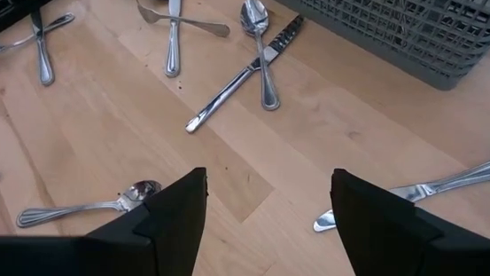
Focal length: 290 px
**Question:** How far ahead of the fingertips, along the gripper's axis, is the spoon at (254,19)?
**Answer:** 32.4 centimeters

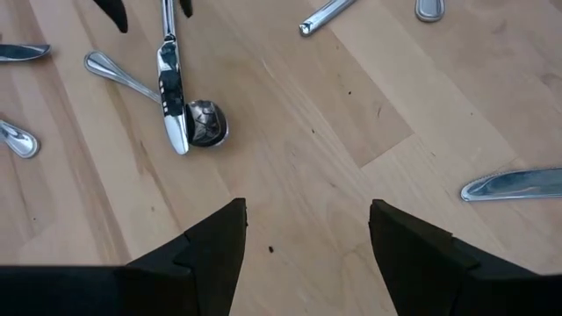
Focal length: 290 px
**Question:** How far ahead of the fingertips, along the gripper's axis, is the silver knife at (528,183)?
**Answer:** 7.2 centimeters

